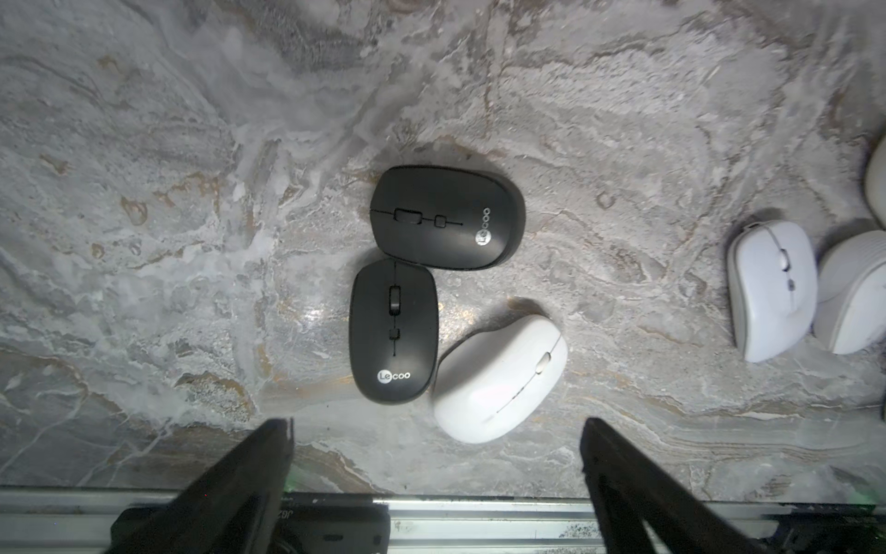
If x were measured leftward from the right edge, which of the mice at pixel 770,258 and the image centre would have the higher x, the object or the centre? the centre
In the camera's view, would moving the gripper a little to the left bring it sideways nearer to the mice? no
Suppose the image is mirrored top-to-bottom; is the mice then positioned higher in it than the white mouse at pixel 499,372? no
